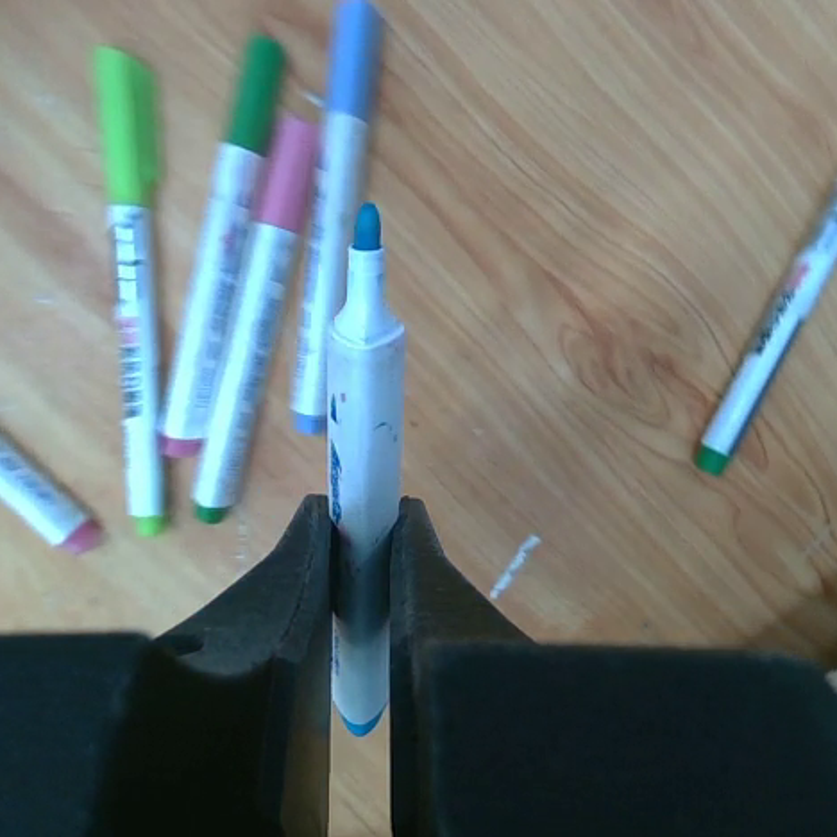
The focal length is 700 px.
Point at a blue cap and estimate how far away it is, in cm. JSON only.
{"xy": [362, 79], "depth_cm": 19.4}
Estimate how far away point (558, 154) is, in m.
0.207
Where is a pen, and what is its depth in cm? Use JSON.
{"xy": [811, 269], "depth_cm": 20.7}
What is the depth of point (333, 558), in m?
0.121
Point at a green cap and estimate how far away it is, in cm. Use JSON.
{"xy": [127, 102], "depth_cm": 19.2}
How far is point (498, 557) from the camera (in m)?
0.231
